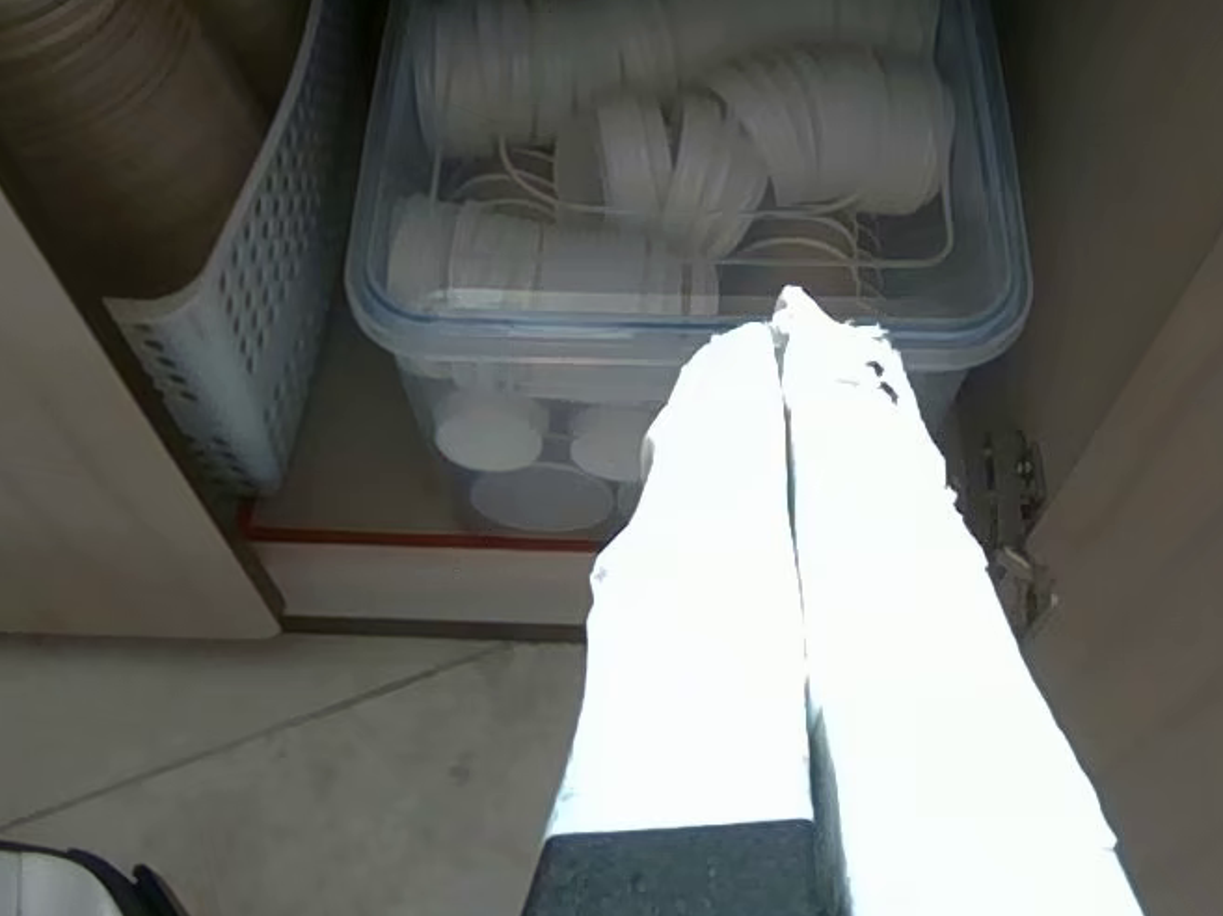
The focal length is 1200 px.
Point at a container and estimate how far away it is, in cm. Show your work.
Position in the image: (540, 287)
Opposite edges: (355, 225), (1015, 173)
Size in pixels = √((1015 − 355)² + (225 − 173)²) = 662 px
Physical size ≈ 30.7 cm
Distance from the camera = focal length × physical size ÷ size in pixels = 1200 × 30.7 ÷ 662 = 55.6 cm
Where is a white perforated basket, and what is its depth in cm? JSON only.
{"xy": [226, 337], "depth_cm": 59.4}
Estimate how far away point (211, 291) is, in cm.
55.8
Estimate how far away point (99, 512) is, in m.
0.562
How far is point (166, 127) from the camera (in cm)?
55.6
